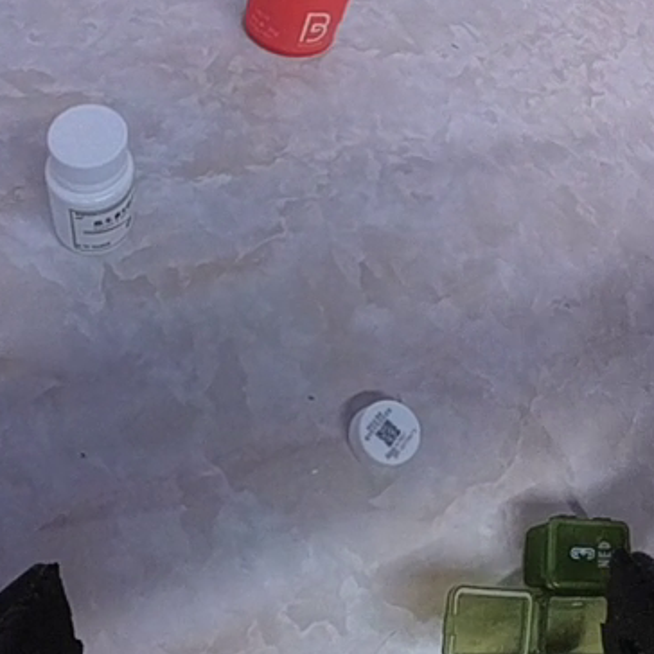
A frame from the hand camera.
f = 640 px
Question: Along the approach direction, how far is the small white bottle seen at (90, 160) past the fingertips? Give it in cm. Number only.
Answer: 14

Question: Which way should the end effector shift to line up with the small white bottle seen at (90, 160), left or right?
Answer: left

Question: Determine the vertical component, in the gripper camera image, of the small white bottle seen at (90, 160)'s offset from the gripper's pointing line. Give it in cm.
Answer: up by 4

